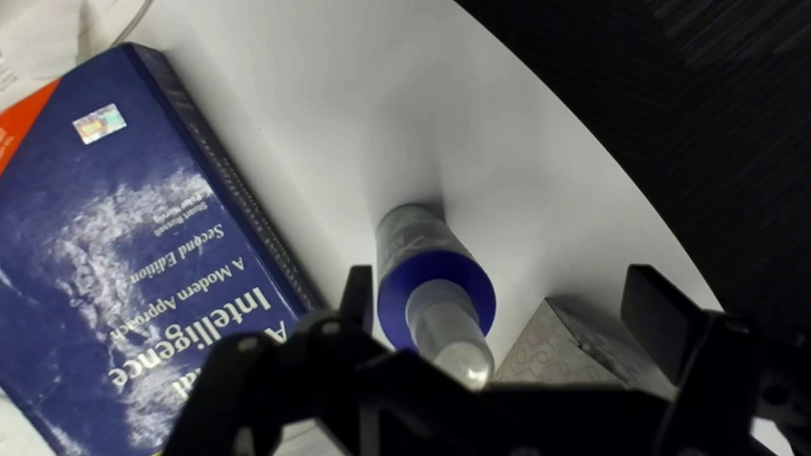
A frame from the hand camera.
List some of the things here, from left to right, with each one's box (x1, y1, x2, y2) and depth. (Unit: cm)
- blue book: [0, 44, 321, 456]; 27.5 cm
- clear bottle: [377, 205, 495, 389]; 17.4 cm
- patterned cardboard box: [494, 298, 674, 397]; 29.7 cm

